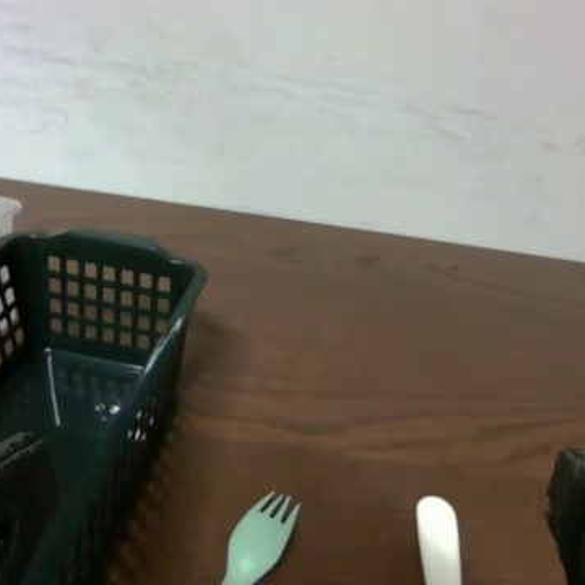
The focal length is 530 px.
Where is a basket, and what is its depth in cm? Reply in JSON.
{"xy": [33, 348], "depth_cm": 35.3}
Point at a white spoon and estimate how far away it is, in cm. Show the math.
Location: (437, 519)
Opposite edges: (420, 542), (459, 538)
Apparent size = sqrt((459 - 420)^2 + (542 - 538)^2) = 39 px
Actual size ≈ 2.1 cm
Distance from the camera = focal length * actual size / apparent size = 530 * 2.1 / 39 = 28.5 cm
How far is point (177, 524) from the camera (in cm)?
26.9
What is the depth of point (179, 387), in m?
0.354
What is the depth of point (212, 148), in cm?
56.5
